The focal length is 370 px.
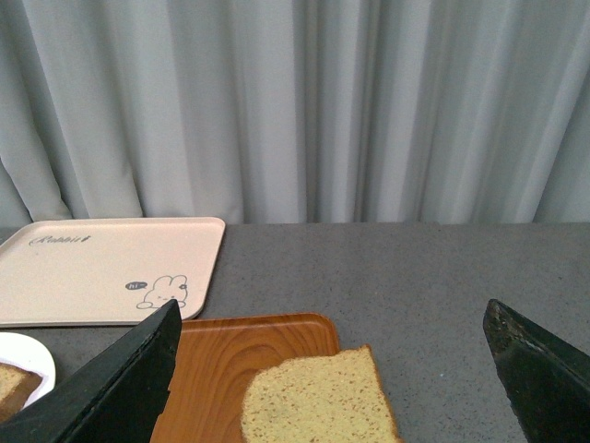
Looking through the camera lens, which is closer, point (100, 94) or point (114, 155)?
point (100, 94)

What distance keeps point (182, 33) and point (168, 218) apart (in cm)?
32.3

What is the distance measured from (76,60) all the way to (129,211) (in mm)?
265

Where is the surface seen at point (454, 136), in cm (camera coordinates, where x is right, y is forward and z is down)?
(28.3, 65.0, -16.0)

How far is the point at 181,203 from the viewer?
687 mm

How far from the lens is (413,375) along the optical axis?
1.346 feet

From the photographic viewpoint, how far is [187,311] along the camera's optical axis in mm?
498

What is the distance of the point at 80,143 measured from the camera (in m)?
0.600

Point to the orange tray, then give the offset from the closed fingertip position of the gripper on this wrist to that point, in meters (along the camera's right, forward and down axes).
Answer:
(230,361), offset (-0.083, 0.327, 0.135)

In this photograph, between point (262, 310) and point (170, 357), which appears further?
point (262, 310)

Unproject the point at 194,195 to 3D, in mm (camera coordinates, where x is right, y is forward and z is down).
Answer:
(-186, 674, -56)

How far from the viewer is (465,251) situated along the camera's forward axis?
622 mm

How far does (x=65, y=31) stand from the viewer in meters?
0.517

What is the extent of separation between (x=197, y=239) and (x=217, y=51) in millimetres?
312

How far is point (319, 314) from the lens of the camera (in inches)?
19.56

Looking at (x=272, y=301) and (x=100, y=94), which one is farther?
(x=100, y=94)

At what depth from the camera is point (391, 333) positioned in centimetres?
46.4

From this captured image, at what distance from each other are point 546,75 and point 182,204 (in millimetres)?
657
